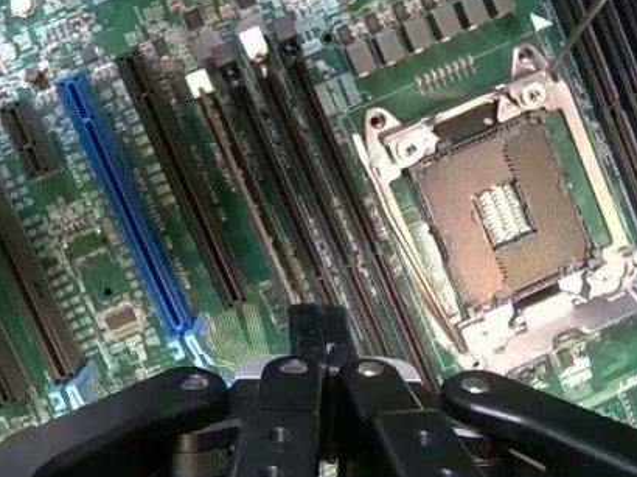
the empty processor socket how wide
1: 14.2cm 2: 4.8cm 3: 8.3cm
2: 4.8cm

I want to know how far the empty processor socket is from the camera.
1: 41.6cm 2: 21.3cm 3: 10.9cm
2: 21.3cm

